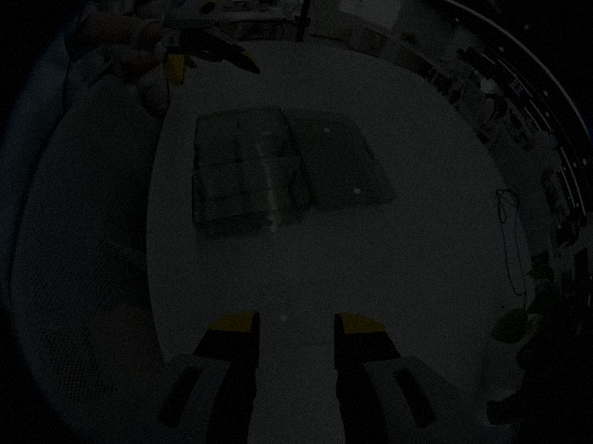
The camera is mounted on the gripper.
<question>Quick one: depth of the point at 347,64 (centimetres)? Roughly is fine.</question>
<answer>48 centimetres</answer>
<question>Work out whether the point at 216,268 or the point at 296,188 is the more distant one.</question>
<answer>the point at 296,188</answer>
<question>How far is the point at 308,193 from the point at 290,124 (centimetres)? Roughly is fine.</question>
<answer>12 centimetres</answer>
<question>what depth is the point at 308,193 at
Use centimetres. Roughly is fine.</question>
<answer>19 centimetres</answer>
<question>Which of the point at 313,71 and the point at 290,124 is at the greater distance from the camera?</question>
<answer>the point at 313,71</answer>
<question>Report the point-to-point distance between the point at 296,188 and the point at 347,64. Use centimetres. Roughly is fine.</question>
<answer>60 centimetres</answer>
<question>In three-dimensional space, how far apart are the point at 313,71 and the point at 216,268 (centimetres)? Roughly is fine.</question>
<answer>52 centimetres</answer>
